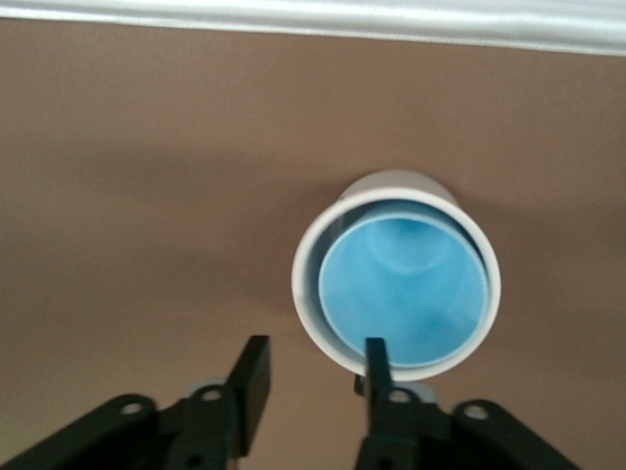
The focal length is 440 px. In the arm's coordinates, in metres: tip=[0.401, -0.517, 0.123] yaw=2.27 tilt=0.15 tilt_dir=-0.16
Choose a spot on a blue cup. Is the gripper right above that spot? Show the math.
Blue cup: pixel (402, 289)
Where the gripper would land: (336, 309)
Offset right in the image: about 0.035 m
Offset up in the image: about -0.006 m (measured in the arm's xy plane; from this camera angle, the point appears above the landing spot)
Image right, in the arm's axes = (cos(yaw), sin(yaw)) = (cos(2.27), sin(2.27)) = (-0.644, 0.765)
Image up, in the arm's axes = (-sin(yaw), cos(yaw)) = (-0.765, -0.644)
Move = offset right * image right + offset up * image up = 0.035 * (-0.644, 0.765) + (-0.006) * (-0.765, -0.644) = (-0.018, 0.031) m
Target = tip + move = (0.401, -0.517) + (-0.018, 0.031) = (0.383, -0.486) m
Length of the move = sqrt((-0.018)^2 + 0.031^2) = 0.036 m
Lined up (within 0.02 m)? 0.036 >= 0.02, so no
